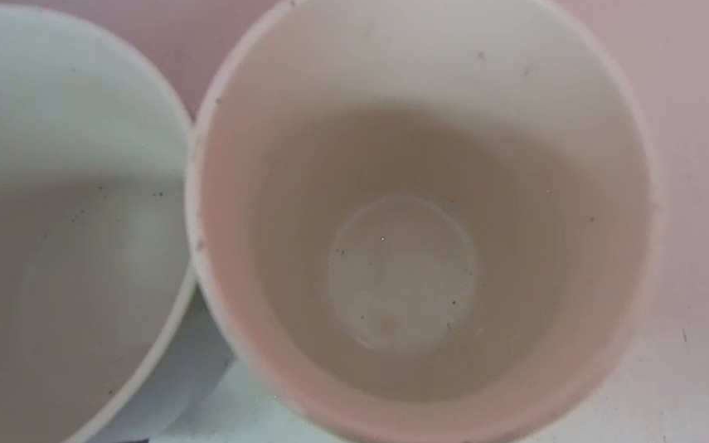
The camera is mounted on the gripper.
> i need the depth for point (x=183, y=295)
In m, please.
0.109
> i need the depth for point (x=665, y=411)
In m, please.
0.180
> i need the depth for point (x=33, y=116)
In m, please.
0.154
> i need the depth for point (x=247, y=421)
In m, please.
0.187
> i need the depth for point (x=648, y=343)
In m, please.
0.185
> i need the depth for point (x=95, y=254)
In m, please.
0.200
